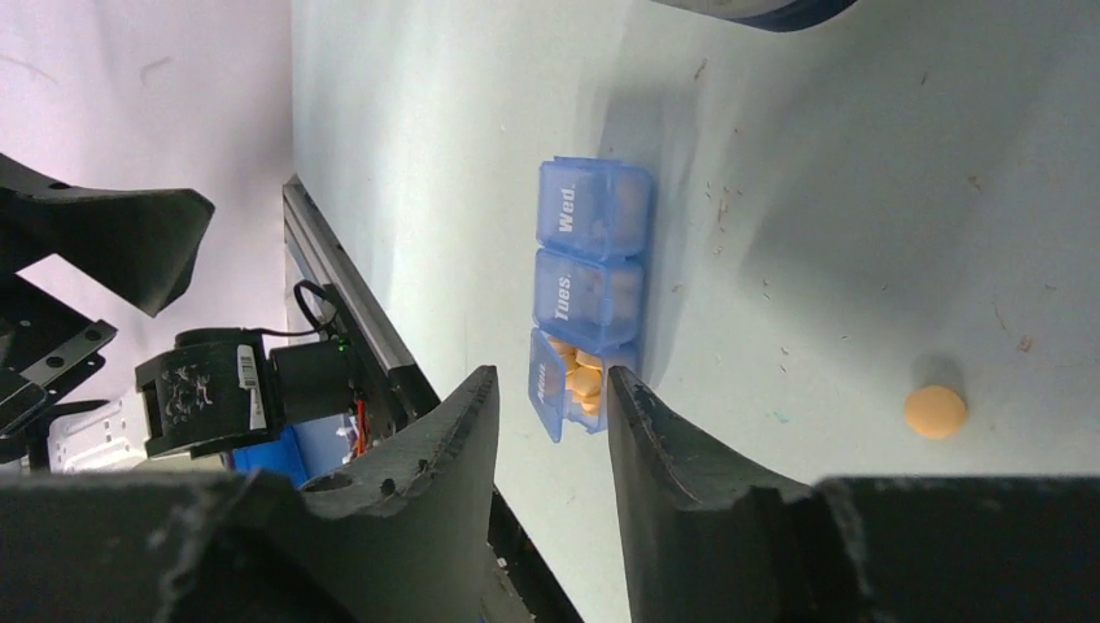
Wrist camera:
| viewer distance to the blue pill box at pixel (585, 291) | 17.4 centimeters |
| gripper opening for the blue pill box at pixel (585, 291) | 3.7 centimeters |
